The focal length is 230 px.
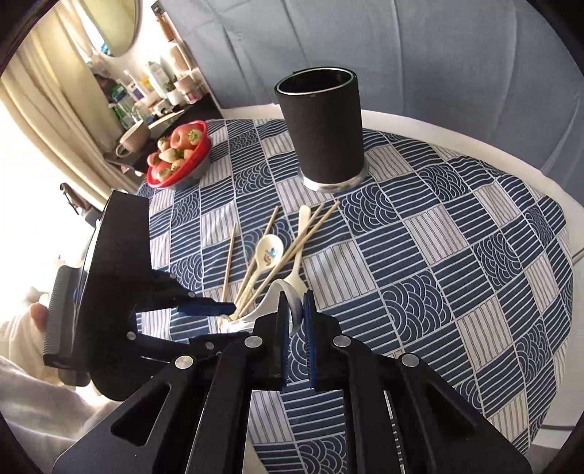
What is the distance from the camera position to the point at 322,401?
200mm

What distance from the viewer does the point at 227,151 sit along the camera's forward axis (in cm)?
47.3

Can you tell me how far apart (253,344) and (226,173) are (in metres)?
0.41

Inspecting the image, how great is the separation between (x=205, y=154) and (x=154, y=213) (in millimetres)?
180

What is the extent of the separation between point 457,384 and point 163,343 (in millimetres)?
291

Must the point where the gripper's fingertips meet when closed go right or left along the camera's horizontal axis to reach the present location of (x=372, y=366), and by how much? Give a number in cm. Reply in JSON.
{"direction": "right", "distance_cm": 2.7}

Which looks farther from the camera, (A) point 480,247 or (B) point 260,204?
(B) point 260,204

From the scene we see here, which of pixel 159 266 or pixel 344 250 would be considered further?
pixel 159 266

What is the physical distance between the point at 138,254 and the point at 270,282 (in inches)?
8.10

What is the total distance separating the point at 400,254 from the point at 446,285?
7.4 centimetres

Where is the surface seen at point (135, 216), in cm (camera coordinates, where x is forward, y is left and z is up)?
(10.5, 8.9, 1.5)

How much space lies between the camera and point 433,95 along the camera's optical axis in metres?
0.29

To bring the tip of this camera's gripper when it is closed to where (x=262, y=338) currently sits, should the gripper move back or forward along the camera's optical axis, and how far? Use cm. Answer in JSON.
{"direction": "back", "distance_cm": 4.3}

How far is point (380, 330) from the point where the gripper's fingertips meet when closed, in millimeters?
150

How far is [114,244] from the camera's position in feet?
0.28

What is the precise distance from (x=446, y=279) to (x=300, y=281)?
0.601 feet

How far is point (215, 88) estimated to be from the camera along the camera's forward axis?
0.56 metres

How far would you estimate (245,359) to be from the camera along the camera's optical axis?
7.0 centimetres

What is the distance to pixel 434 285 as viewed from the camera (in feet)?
0.75

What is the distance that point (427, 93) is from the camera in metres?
0.29

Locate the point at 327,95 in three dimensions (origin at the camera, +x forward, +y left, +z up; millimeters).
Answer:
(204, -40, 160)

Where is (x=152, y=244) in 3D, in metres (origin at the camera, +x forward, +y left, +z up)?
(0.393, 0.280, -0.004)

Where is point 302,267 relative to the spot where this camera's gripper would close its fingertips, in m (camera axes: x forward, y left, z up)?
(0.159, -0.013, 0.005)

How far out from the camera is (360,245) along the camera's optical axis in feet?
0.92

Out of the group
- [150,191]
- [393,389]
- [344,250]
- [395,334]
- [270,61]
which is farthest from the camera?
[150,191]

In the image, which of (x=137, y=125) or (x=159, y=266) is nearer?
(x=159, y=266)

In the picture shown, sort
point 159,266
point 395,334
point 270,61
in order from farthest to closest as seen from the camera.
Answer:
point 270,61 → point 159,266 → point 395,334
